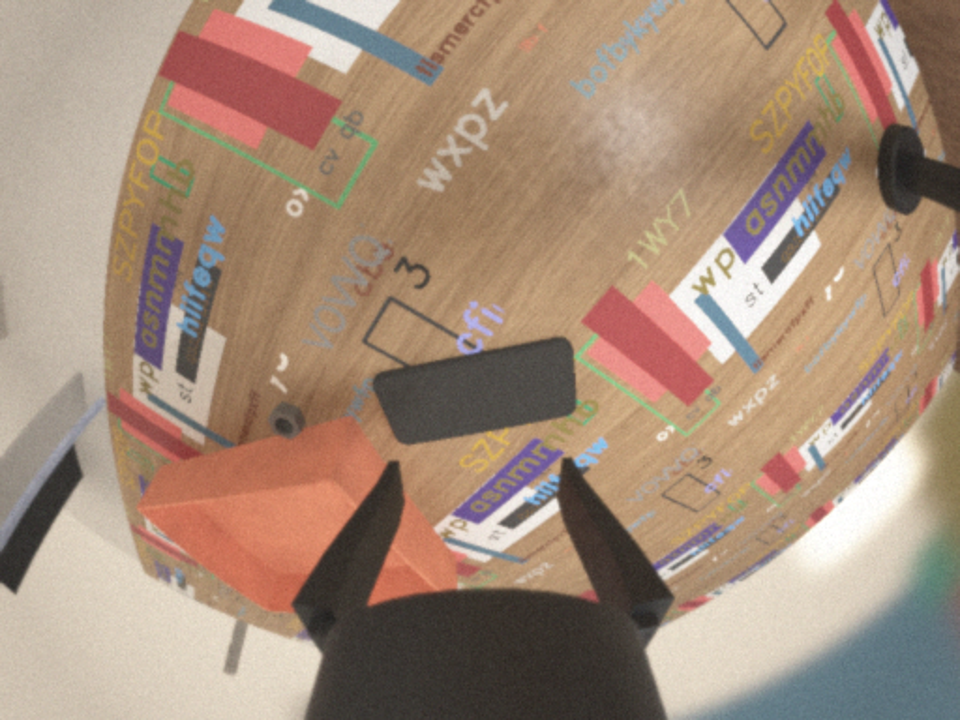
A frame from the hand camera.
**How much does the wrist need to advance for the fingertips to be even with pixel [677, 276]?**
10.9 cm

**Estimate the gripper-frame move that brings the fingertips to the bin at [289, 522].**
20.9 cm to the left, 18.8 cm down, 14.9 cm forward

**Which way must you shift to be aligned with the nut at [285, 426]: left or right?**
left

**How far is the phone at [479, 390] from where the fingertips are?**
11.4 cm

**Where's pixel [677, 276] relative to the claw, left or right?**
right

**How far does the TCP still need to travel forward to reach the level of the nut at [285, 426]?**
11.7 cm

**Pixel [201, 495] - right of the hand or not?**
no

